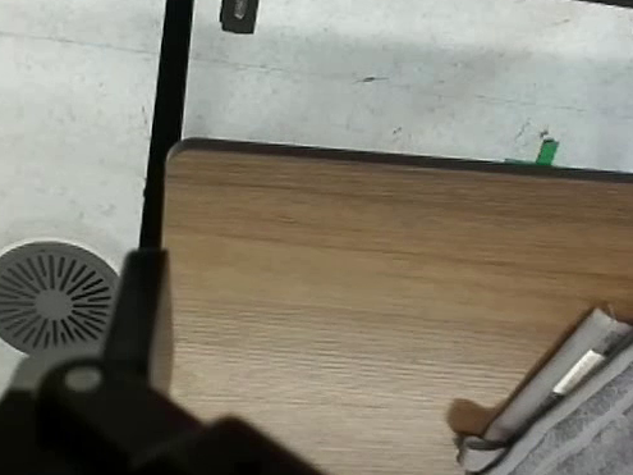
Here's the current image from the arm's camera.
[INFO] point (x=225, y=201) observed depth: 57.6 centimetres
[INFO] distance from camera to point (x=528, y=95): 140.0 centimetres
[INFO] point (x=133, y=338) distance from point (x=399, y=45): 126.1 centimetres
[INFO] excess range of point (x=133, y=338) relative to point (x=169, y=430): 2.5 centimetres
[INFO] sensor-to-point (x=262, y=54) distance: 134.2 centimetres
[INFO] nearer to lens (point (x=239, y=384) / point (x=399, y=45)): Point (x=239, y=384)
